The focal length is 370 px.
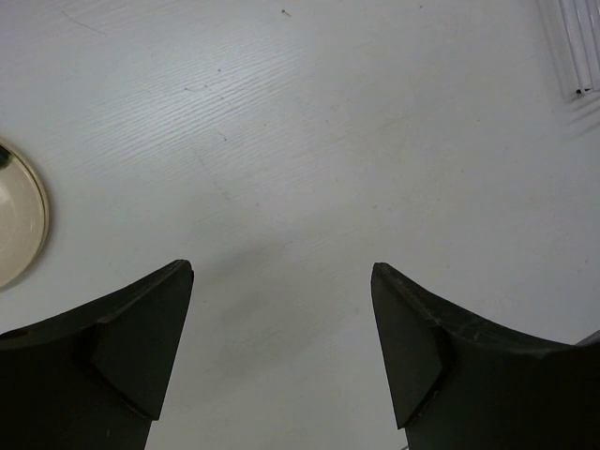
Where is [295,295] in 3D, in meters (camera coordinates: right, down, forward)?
(0.003, 0.075, 0.410)

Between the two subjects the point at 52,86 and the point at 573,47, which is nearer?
the point at 52,86

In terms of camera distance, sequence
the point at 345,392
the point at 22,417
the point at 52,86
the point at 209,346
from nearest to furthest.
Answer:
the point at 22,417 < the point at 52,86 < the point at 209,346 < the point at 345,392

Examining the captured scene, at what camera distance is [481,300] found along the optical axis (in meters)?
0.462

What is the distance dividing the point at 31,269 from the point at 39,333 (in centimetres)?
34.0

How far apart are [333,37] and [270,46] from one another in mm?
67

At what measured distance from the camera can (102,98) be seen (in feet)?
1.131

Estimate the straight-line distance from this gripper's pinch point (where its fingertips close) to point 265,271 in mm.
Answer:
252

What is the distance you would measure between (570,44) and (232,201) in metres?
0.447

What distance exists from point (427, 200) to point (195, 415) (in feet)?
1.173

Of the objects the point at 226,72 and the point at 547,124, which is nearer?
the point at 226,72

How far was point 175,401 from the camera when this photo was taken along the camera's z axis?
0.397 metres

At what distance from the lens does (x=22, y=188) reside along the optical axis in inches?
13.26

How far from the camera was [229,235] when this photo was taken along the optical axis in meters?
0.386

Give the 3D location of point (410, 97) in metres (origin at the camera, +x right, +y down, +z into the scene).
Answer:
(0.130, -0.145, 0.408)

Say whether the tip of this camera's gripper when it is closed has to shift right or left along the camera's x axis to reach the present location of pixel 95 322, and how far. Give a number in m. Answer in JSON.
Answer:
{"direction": "left", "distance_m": 0.040}

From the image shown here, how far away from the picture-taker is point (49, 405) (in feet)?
0.217

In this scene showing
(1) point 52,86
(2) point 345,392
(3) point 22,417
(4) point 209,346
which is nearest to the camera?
(3) point 22,417

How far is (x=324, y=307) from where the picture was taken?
41.9 centimetres

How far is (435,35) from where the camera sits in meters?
0.404

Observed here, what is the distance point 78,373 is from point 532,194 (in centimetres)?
51.9

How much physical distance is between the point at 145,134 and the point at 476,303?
0.431 meters

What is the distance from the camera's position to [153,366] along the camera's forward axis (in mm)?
112

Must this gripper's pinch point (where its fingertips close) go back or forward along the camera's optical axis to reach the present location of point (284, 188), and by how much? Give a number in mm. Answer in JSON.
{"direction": "forward", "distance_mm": 242}

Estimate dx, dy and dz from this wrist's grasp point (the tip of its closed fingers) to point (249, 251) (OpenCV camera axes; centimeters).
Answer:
(-4.0, 0.8, 24.3)

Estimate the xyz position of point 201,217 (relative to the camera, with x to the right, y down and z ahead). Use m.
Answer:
(-0.094, -0.012, 0.377)

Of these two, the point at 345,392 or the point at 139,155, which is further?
the point at 345,392
